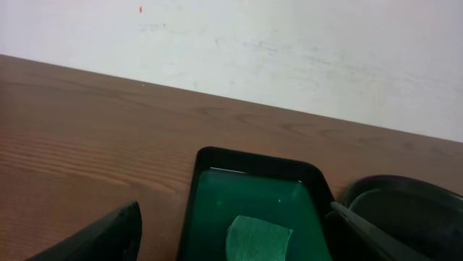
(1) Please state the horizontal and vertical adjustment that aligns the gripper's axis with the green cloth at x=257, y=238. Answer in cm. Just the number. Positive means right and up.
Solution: [2.7, -13.4]
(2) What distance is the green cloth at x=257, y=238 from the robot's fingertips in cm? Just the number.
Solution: 16.8
